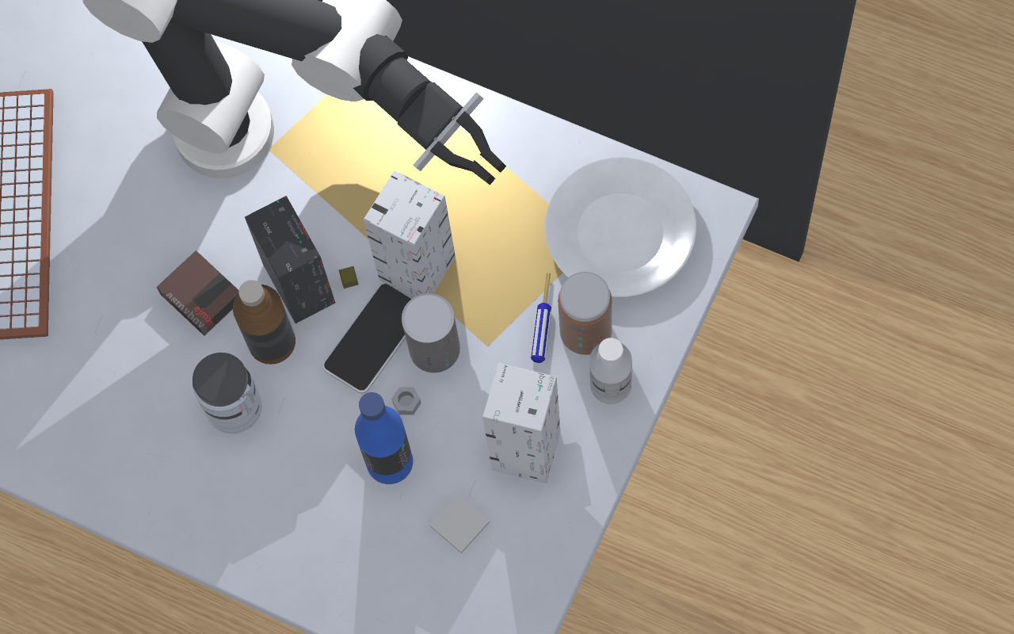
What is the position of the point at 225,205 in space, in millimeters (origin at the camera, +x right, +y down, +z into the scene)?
(-377, -149, 2967)

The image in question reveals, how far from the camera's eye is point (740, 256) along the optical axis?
382.4cm

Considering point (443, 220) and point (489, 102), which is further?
point (489, 102)

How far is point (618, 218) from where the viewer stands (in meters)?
2.93

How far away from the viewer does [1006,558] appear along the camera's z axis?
11.858 ft

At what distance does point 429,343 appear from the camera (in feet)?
9.06

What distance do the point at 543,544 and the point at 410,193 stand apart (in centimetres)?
47.0

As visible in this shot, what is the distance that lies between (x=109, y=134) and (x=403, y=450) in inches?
25.45

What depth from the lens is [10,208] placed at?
296.2 cm

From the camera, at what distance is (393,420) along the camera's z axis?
2.67 m

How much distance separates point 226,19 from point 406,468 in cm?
60.3

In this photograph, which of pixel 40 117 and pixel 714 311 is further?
pixel 714 311

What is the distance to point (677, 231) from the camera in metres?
2.91

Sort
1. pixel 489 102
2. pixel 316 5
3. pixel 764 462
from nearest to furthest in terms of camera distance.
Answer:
pixel 316 5 → pixel 489 102 → pixel 764 462

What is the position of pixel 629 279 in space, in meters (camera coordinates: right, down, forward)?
(0.160, -0.049, 2.893)

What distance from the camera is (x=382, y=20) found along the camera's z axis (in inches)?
109.12

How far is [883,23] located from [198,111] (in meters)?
1.58
